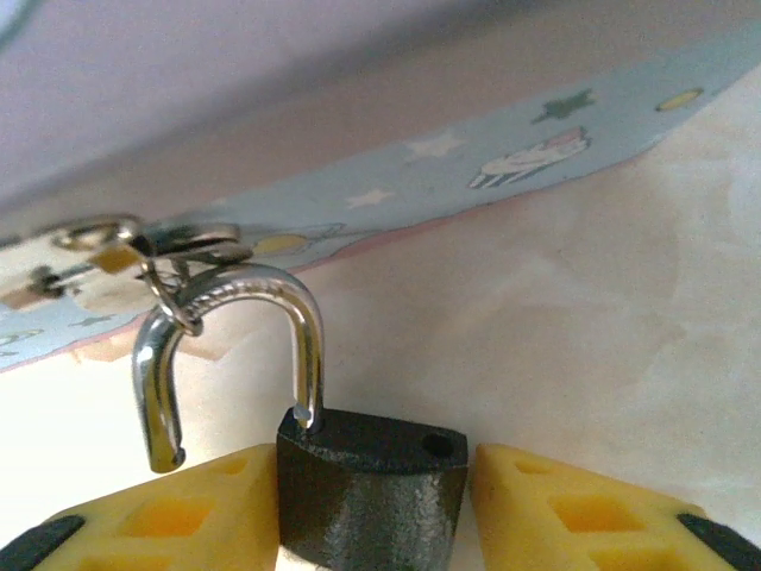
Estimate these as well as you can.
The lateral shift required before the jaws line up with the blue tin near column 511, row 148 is 1.6 cm to the right.
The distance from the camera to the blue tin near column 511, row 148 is 5.8 cm.
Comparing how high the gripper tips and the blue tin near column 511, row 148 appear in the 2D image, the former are lower.
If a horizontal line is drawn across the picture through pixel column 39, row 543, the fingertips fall above it.
